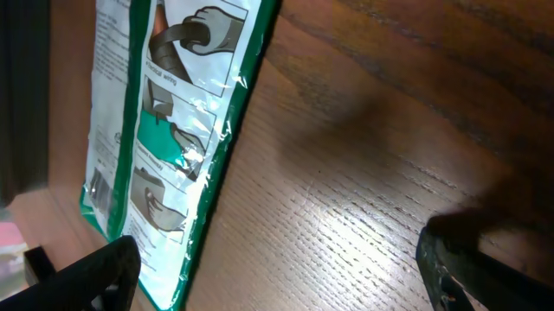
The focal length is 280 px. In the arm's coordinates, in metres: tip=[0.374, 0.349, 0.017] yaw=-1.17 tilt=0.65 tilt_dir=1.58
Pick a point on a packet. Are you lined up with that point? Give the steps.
Packet: pixel (164, 130)
Where the gripper would land, going straight down: (316, 224)
Gap right in the image ≈ -0.080 m
Gap up in the image ≈ 0.037 m
Image right, in the arm's axes = (cos(yaw), sin(yaw)) = (cos(-1.17), sin(-1.17)) = (0.390, -0.921)
Image up, in the arm's axes = (-sin(yaw), cos(yaw)) = (0.921, 0.390)
Move = gap right × image right + gap up × image up = -0.080 × (0.390, -0.921) + 0.037 × (0.921, 0.390) = (0.003, 0.088) m
Goal = tip + move = (0.374, 0.349) + (0.003, 0.088) = (0.377, 0.437) m
Distance to move = √(0.003² + 0.088²) = 0.088 m
Lined up (within 0.02 m)? 0.088 ≥ 0.02, so no
